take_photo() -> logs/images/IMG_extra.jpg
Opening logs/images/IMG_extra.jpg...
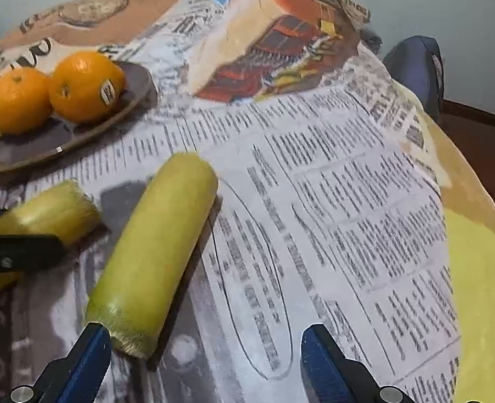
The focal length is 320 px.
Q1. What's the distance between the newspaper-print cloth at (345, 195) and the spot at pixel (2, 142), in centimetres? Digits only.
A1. 29.8

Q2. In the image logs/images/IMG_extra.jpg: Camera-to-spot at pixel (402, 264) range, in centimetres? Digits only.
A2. 16.6

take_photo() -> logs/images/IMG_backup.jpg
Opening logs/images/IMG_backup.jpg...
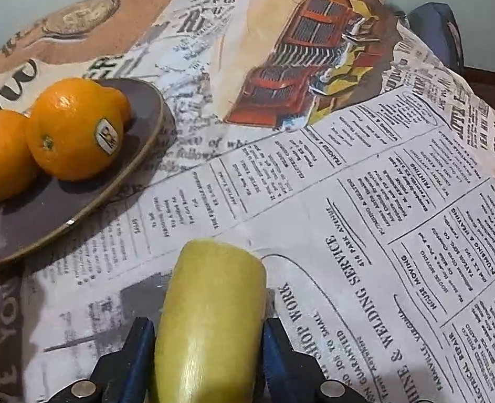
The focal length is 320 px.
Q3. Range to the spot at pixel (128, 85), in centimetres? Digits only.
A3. 23.8

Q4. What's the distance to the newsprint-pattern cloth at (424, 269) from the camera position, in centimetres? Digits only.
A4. 13.0

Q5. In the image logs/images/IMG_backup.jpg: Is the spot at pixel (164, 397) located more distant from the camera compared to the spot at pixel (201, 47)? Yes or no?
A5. No

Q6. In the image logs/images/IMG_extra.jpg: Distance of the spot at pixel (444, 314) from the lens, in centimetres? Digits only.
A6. 14.5

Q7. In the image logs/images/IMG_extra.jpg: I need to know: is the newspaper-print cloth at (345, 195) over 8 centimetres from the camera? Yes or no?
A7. Yes

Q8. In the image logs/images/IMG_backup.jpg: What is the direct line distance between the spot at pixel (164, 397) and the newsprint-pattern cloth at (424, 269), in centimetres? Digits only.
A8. 11.9

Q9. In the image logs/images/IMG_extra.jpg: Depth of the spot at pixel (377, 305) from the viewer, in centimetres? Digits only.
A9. 14.8

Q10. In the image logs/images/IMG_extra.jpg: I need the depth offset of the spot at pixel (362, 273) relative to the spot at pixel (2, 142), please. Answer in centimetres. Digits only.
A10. -7.9

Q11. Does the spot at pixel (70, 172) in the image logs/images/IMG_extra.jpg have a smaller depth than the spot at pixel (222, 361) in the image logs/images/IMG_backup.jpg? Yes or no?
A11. No

